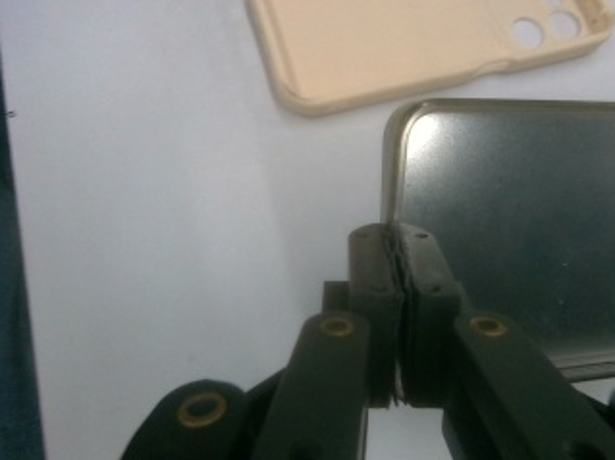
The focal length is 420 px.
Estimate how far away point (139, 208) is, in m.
0.172
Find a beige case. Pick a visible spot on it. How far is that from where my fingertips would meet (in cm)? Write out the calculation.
Where the fingertips would meet: at (381, 260), depth: about 11.2 cm
Beige case: at (359, 51), depth: about 19.5 cm
Forward = object depth - fingertip depth = 19.5 - 11.2 = 8.3 cm
Right of the fingertips: about -0.3 cm
Down from the fingertips: about -9.2 cm
Straight-line distance = sqrt(forward^2 + right^2 + down^2) = sqrt(8.3^2 + (-0.3)^2 + (-9.2)^2) = 12.4 cm
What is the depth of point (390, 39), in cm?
19.8
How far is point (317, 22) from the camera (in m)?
0.196
